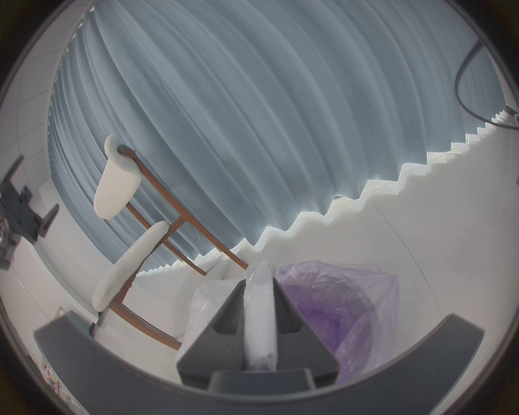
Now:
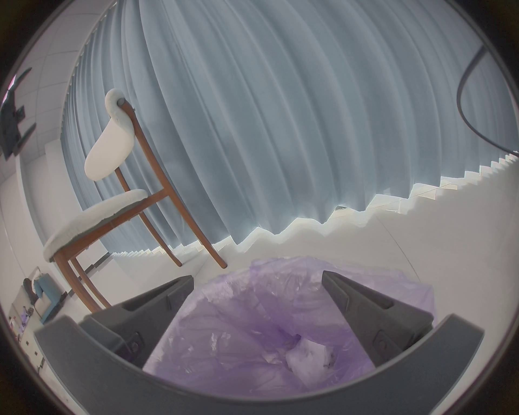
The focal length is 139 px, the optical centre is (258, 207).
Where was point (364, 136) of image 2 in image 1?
[350, 131]
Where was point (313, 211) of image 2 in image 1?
[314, 206]
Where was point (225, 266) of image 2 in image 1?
[246, 266]
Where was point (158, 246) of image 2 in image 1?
[177, 259]
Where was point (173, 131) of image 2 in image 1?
[172, 156]
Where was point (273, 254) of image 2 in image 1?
[286, 249]
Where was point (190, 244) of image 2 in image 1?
[209, 253]
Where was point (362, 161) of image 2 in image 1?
[350, 157]
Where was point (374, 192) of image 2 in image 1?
[366, 179]
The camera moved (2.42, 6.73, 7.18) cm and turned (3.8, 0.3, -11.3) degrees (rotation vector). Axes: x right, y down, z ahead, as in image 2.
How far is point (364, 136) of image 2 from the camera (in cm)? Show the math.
Same point in image 1: (350, 131)
Lens distortion: too large to triangulate
Depth ~ 40.7 cm
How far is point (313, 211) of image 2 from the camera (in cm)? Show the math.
Same point in image 1: (314, 206)
Lens distortion: small
Without the rotation = (314, 206) rotated by (-3.8, -0.3, 11.3) degrees = (312, 226)
Disparity in y = 226 - 211 = 15 px
Pixels from centre = 226 - 207 = 19 px
Depth = (focal length * move down - pixels from centre * move ahead) / disparity = (139 * 6.73 - 19 * 7.18) / 15 = (935.47 - 136.42) / 15 = 799.05 / 15 = 53.3 cm
